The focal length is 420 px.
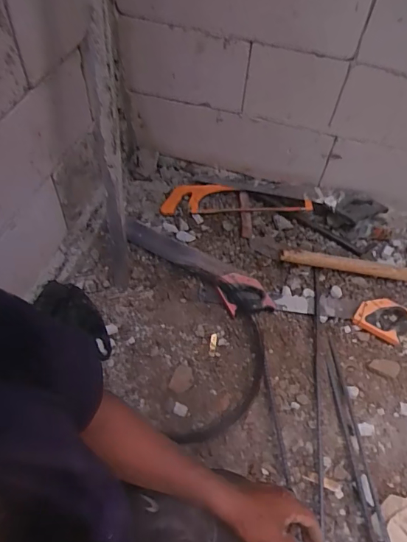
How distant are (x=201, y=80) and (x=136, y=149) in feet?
0.995

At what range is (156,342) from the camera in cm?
101.0

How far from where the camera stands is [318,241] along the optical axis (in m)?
1.196

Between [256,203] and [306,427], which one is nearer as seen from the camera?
[306,427]

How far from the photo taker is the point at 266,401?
937 mm

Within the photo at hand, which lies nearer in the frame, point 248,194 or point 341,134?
point 341,134

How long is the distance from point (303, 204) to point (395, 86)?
377 millimetres

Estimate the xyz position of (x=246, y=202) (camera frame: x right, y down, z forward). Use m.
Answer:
(0.131, -0.209, 1.278)

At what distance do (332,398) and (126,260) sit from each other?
2.031 feet

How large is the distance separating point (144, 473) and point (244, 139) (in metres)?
0.955

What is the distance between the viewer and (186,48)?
1.055 metres

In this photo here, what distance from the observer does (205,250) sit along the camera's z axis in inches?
45.68

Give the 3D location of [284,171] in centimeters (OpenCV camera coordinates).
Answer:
(23.9, -29.4, 124.7)

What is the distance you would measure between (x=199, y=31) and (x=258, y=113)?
0.831ft

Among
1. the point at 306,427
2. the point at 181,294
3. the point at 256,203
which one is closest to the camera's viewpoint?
the point at 306,427

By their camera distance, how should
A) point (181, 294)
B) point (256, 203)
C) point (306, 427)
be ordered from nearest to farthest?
1. point (306, 427)
2. point (181, 294)
3. point (256, 203)

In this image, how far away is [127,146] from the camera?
129.3 cm

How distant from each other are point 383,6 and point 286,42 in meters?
0.210

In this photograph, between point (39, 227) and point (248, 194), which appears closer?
point (39, 227)

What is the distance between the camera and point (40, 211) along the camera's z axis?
0.956m

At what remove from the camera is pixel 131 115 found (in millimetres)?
1249

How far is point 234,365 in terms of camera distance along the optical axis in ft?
3.223

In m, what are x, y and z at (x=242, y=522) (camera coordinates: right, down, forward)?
(0.050, 0.317, 0.531)
